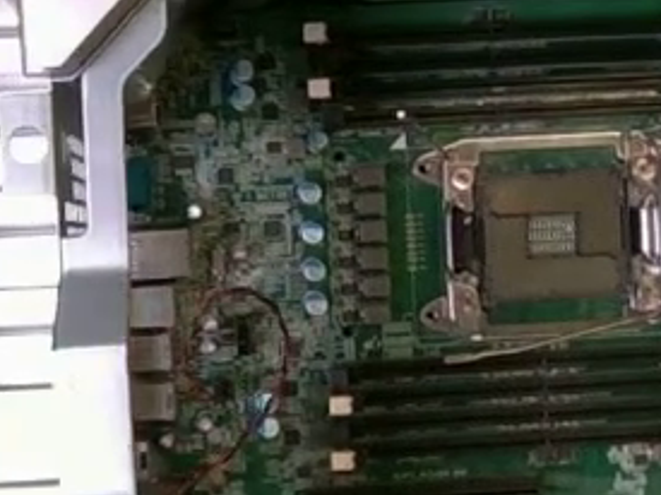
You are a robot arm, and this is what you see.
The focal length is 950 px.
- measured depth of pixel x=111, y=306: 21 centimeters
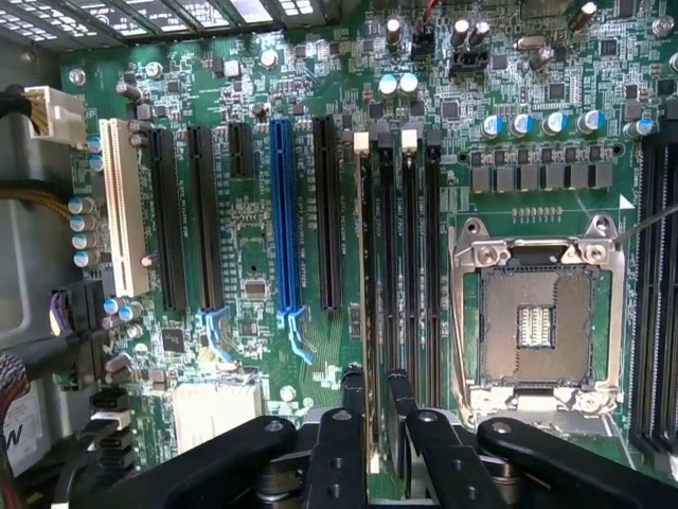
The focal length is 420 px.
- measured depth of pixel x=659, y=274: 18 centimeters
